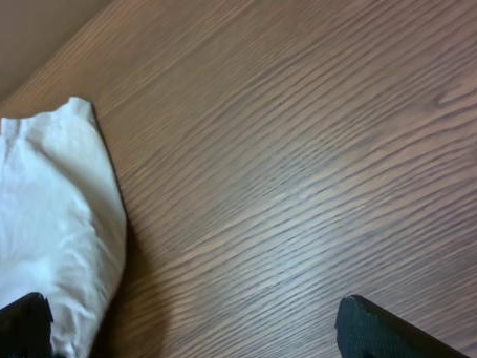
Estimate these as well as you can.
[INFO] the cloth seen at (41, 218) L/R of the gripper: Left.
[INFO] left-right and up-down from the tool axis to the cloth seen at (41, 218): Left by 0.191 m; down by 0.140 m.
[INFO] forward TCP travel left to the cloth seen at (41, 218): 0.295 m.
